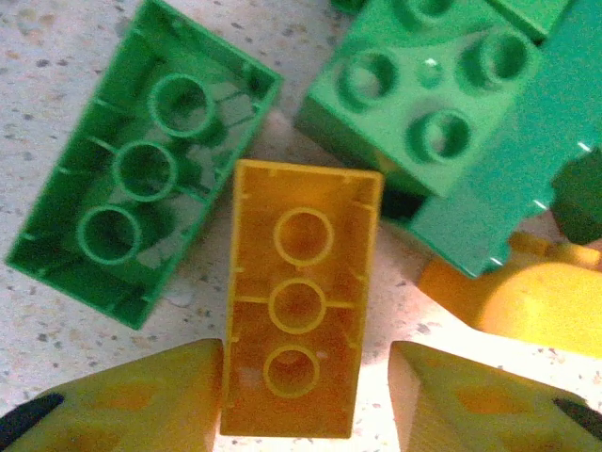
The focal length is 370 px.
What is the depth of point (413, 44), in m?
0.062
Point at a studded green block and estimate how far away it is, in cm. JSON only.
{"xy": [424, 84], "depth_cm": 6.3}
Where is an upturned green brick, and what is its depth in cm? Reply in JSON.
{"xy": [141, 217], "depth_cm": 8.4}
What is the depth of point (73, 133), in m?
0.075
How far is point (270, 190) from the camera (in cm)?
7.7
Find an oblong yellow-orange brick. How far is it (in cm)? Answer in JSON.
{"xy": [302, 296], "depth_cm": 8.1}
